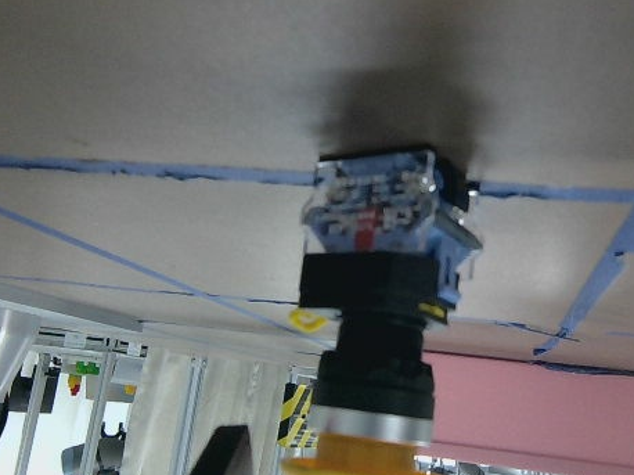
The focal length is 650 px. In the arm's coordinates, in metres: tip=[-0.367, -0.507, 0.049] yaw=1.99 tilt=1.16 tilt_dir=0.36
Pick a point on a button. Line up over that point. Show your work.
Button: at (374, 341)
Spot straight below the gripper: (444, 426)
Gap right in the picture ≈ -0.020 m
Gap up in the picture ≈ 0.010 m
Picture right, in the arm's axes = (cos(yaw), sin(yaw)) = (cos(1.99), sin(1.99)) = (-0.407, 0.913)
Picture up, in the arm's axes = (-sin(yaw), cos(yaw)) = (-0.913, -0.407)
Move = gap right × picture right + gap up × picture up = -0.020 × (-0.407, 0.913) + 0.010 × (-0.913, -0.407) = (-0.001, -0.022) m
New position = tip + move = (-0.367, -0.507) + (-0.001, -0.022) = (-0.368, -0.529) m
Distance to move = √((-0.001)² + (-0.022)²) = 0.022 m
Lined up already (within 0.02 m)? 0.022 ≥ 0.02, so no
